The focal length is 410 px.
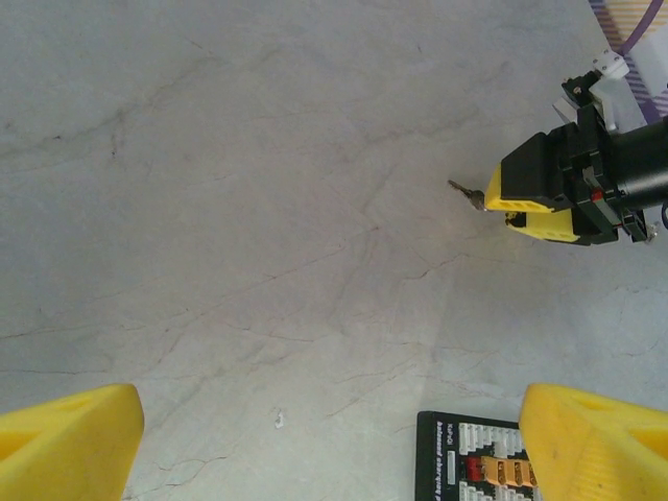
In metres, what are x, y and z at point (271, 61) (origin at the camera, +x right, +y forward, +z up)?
(-0.047, 0.341, 0.160)

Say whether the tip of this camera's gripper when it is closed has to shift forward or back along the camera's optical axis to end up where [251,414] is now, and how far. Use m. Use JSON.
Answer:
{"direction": "forward", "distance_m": 0.157}

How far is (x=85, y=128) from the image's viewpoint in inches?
10.42

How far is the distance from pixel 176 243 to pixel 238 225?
0.043 metres

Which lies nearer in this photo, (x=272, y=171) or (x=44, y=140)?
(x=44, y=140)

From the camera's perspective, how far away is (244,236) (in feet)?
0.931

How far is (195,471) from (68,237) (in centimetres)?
15.5

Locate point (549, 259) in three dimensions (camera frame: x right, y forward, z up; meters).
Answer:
(0.215, 0.395, -0.007)

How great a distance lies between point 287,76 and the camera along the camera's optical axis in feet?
1.121

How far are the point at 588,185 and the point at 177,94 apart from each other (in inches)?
11.65

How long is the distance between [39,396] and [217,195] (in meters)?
0.155

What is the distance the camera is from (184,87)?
0.302 meters

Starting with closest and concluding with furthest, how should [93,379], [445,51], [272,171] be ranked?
[93,379]
[272,171]
[445,51]

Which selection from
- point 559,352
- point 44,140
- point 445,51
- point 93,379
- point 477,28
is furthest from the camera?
point 477,28

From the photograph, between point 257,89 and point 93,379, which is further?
point 257,89

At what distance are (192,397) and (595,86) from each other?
0.369m

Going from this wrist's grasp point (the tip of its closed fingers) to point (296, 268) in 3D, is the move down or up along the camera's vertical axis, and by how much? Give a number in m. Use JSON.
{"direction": "up", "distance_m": 0.023}

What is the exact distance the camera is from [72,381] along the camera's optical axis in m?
0.220

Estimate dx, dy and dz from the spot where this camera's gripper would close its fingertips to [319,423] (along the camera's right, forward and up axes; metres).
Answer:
(-0.006, 0.171, -0.075)

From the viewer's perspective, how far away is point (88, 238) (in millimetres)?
245

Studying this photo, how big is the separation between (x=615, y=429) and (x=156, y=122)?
0.300m

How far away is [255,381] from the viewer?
257 mm

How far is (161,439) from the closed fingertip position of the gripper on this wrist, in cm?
17.9

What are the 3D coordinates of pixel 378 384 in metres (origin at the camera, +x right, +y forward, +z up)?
(0.035, 0.287, -0.093)

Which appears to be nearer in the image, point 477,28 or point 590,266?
point 590,266

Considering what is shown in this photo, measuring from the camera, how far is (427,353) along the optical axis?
0.311 m

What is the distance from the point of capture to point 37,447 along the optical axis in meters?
0.064
